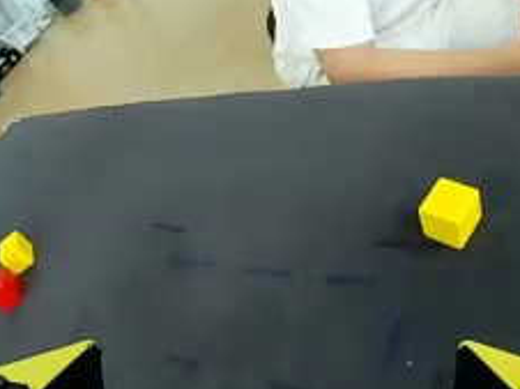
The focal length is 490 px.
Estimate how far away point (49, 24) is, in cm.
444.7
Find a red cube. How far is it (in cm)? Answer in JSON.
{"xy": [1, 288], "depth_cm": 42.7}
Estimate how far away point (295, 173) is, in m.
0.417
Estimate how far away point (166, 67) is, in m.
2.487
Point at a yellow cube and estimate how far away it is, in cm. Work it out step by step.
Pixel: (452, 206)
Edge pixels: (436, 240), (463, 184)
Size in pixels = √((463 - 436)² + (240 - 184)²) = 62 px
Physical size ≈ 4.1 cm
Depth = focal length × physical size / size in pixels = 490 × 4.1 / 62 = 32.4 cm
